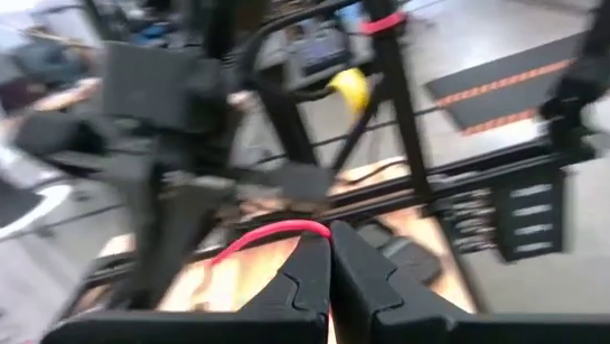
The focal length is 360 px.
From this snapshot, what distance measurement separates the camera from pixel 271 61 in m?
0.970

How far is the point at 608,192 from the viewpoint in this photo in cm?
144.8

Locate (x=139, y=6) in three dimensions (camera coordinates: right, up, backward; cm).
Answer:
(-10.8, 10.8, -23.4)

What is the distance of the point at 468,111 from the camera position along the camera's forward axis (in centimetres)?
232.4

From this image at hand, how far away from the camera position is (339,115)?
120.81 inches

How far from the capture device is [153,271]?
0.197 m

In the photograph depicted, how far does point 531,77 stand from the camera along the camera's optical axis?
2.416 m

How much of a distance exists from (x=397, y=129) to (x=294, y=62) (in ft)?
1.962

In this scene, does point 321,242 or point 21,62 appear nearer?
point 321,242

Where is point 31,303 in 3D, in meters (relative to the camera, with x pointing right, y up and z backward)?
(-1.799, -0.863, -2.303)

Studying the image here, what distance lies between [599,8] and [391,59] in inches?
10.99

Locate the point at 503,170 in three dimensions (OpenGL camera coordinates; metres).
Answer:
(0.334, 0.002, -0.616)

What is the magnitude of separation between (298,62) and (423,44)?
10.369 ft

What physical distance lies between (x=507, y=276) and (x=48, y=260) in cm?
309.2

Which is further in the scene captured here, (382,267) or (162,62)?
(162,62)

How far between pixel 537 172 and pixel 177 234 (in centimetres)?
60.7

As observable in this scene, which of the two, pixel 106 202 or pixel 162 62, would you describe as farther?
pixel 106 202

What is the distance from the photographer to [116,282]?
0.758 meters

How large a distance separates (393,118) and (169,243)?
1.469ft

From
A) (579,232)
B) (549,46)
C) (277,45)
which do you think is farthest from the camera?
(549,46)

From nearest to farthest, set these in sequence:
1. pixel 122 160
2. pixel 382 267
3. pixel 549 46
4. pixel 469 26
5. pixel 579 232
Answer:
pixel 382 267 < pixel 122 160 < pixel 579 232 < pixel 549 46 < pixel 469 26

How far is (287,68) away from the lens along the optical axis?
107.3 centimetres

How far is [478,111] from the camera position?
2.285 m
